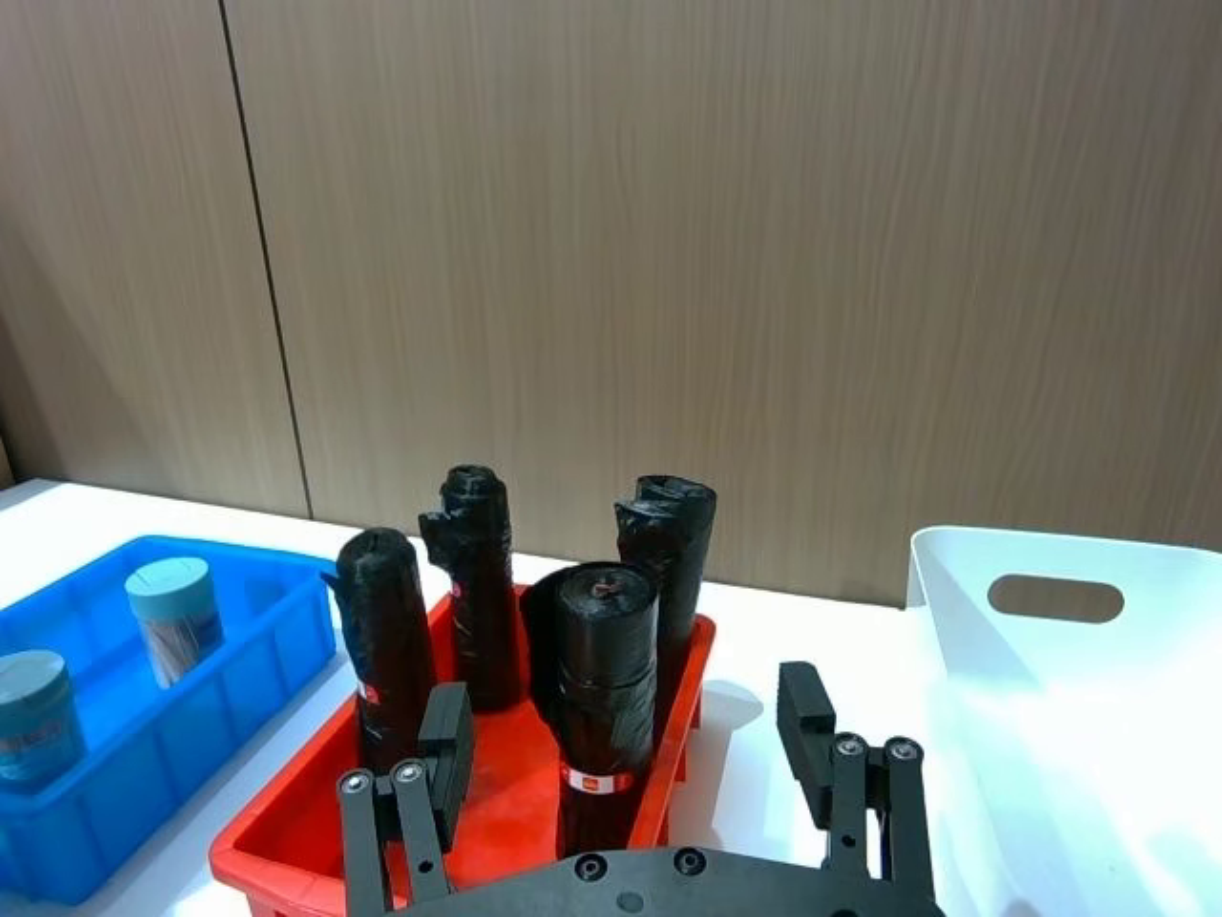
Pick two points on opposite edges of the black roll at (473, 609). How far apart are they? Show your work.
True size ≈ 15.9 cm
Edge pixels: (458, 466), (485, 710)
Apparent size = √((485 - 458)² + (710 - 466)²) = 245 px
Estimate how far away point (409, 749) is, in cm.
37.5
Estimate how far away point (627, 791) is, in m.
0.338
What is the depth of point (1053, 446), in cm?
51.7
